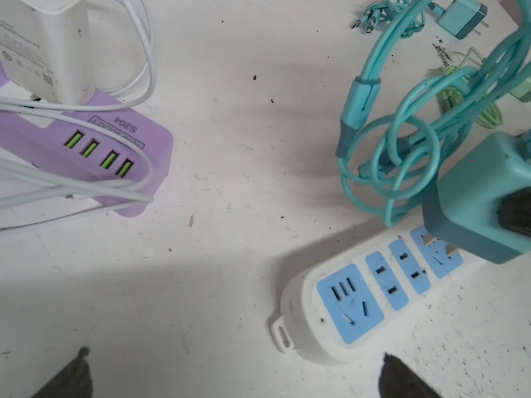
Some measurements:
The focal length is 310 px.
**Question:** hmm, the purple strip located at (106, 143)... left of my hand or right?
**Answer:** left

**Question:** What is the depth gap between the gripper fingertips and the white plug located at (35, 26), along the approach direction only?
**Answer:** 8.8 cm

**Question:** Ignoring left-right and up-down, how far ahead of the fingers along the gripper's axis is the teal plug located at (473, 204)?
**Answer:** 5.0 cm

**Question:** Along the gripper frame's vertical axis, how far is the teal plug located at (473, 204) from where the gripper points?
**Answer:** 2.8 cm up

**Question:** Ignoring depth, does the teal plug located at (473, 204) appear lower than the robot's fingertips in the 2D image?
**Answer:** no

